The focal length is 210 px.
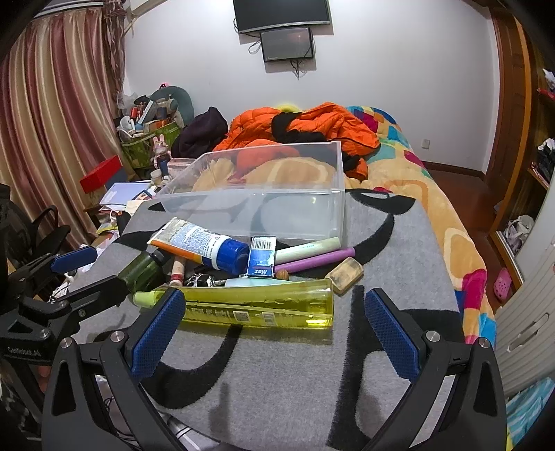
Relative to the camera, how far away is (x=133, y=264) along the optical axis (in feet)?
0.754

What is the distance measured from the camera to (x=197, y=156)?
3.419 feet

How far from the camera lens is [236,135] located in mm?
888

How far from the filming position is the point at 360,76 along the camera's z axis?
1312 mm

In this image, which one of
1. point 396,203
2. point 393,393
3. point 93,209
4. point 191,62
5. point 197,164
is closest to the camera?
point 393,393

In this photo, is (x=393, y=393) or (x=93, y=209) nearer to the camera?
(x=393, y=393)

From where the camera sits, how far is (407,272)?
0.665ft

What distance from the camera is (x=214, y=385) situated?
0.482 feet

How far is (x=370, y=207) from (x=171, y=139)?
73.32 inches

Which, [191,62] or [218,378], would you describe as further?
[191,62]

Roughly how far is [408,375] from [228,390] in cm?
15.1

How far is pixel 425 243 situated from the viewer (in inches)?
8.91

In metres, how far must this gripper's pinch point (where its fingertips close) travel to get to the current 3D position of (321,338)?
0.088

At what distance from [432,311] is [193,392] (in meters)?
0.243

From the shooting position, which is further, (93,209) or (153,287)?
(93,209)

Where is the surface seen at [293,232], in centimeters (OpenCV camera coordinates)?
(2.5, 0.2, 26.4)

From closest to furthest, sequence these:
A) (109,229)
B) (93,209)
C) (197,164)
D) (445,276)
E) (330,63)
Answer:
(445,276), (197,164), (109,229), (93,209), (330,63)

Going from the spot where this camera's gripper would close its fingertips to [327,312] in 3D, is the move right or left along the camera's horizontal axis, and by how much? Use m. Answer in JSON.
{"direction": "right", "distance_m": 0.043}

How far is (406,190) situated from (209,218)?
0.563 metres

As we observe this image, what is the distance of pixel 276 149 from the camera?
0.352m

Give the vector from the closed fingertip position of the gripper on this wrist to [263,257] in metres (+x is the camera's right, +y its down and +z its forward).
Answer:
(-0.011, -0.007, 0.101)

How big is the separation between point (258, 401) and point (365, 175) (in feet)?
2.296

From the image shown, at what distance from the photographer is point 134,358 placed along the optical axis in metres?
0.054

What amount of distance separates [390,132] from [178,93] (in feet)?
5.909

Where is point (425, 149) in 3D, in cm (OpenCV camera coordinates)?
(146.1, -78.1, 156.7)

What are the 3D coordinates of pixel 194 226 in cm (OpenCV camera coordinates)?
(-10.1, -0.6, 26.1)

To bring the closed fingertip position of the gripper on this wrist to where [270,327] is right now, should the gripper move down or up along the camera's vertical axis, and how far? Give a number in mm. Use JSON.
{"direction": "down", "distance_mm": 56}
